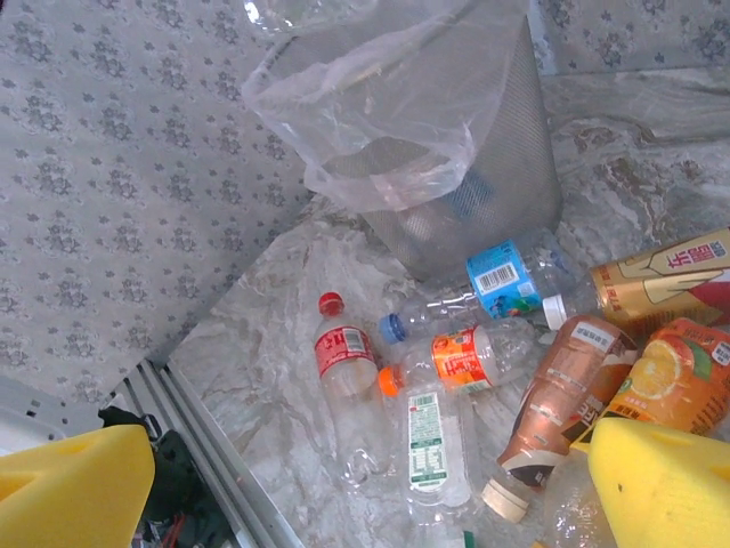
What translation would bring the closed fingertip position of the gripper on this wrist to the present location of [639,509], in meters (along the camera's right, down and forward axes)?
(0.048, 0.007, -0.014)

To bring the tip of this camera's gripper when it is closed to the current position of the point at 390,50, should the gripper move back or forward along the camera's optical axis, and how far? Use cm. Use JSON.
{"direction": "forward", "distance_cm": 19.2}

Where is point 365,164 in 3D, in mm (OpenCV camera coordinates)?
(-1, -90, 365)

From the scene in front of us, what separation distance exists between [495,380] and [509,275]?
0.311 ft

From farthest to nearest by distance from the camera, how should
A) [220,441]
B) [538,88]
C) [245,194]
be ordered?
[245,194] → [220,441] → [538,88]

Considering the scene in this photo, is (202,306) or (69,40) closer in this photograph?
(69,40)

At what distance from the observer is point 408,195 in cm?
38.5

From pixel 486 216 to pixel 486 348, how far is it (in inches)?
5.00

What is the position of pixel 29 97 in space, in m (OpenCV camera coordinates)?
(-0.445, -0.233, 0.582)

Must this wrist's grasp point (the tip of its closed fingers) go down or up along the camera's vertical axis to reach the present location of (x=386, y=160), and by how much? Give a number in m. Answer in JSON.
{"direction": "up", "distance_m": 0.126}

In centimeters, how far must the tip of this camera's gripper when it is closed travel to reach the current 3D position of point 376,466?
36.6

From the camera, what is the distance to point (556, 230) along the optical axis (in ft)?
1.62

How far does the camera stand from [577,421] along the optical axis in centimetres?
32.3

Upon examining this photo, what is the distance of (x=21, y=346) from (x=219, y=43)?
1.811 feet

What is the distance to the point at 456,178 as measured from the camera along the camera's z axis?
0.36m

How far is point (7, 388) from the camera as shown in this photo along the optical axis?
38.1 centimetres

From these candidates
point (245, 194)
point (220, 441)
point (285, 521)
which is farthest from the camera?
point (245, 194)

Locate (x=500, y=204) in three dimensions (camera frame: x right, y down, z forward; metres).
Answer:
(0.128, -0.067, 0.426)

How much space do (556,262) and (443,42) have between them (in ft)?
0.71

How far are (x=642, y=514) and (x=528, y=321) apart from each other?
32.8cm

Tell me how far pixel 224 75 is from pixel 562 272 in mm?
614

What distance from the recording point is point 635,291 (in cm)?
34.2

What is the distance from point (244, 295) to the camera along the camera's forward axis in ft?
2.41

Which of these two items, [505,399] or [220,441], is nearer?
[505,399]

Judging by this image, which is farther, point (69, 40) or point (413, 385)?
point (69, 40)

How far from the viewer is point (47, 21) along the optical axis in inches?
22.54

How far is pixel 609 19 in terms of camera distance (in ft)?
1.86
